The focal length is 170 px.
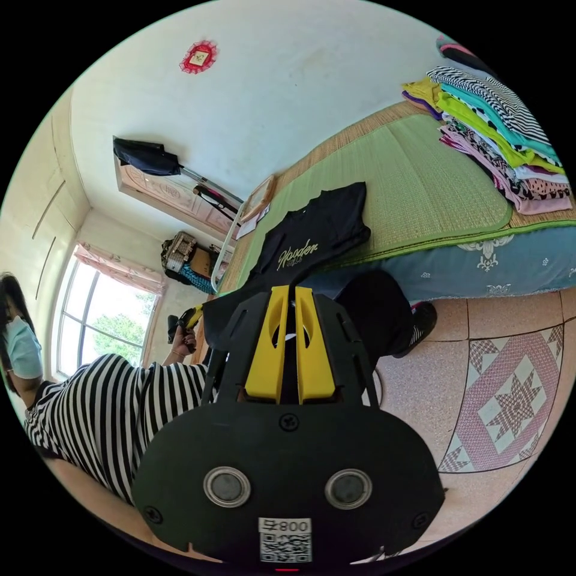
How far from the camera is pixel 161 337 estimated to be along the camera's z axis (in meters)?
2.903

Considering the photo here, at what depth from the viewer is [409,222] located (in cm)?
39.3

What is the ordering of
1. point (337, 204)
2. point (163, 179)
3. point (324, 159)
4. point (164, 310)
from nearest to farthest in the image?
point (337, 204) < point (324, 159) < point (163, 179) < point (164, 310)

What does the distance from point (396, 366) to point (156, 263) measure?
4.180 meters

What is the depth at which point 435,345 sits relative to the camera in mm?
701

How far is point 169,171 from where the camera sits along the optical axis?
1.228 metres

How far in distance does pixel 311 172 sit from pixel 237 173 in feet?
3.083

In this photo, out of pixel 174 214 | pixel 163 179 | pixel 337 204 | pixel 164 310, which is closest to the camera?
pixel 337 204

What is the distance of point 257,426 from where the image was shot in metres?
0.045

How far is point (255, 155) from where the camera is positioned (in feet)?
4.045

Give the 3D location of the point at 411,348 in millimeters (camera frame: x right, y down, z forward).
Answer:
(685, 311, 772)

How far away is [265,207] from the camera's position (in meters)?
1.353

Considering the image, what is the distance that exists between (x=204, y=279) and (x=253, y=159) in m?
2.433

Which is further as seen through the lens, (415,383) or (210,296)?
(210,296)

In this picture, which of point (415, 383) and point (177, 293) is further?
point (177, 293)

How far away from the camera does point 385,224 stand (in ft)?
1.498

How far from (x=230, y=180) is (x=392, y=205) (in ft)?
5.782

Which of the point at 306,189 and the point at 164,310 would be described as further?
the point at 164,310

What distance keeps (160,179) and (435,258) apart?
9.016 ft

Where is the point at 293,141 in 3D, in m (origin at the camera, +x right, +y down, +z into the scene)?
(0.025, -1.256, 1.064)

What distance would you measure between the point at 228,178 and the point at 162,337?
332.3 centimetres

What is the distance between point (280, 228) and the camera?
3.098 feet

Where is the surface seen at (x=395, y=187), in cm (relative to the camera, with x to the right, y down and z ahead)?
(37.9, -37.9, 46.7)
